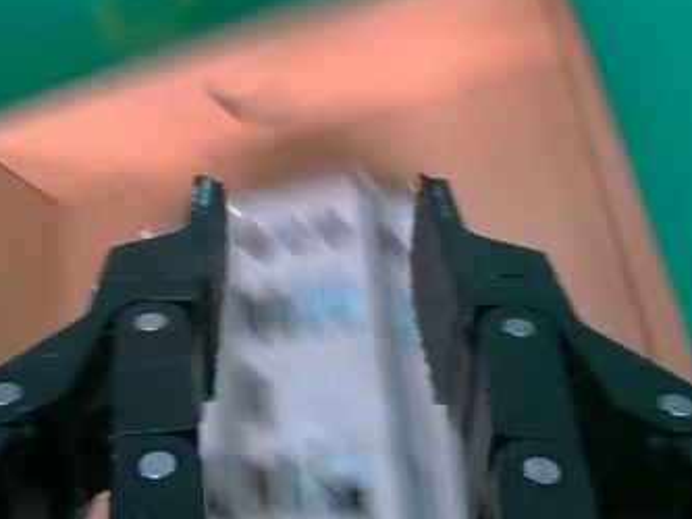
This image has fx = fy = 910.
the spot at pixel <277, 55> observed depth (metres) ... 0.237
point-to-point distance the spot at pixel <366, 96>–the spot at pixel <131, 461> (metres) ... 0.178
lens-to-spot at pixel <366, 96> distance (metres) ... 0.258
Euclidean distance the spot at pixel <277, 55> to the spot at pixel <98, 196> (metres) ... 0.084
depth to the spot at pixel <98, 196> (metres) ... 0.283
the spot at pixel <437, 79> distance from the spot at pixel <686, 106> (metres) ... 0.066
